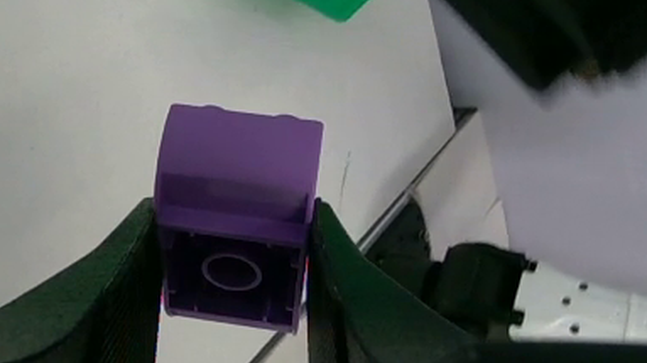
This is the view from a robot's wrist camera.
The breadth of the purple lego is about 0.030 m.
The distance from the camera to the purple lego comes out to 0.127 m.
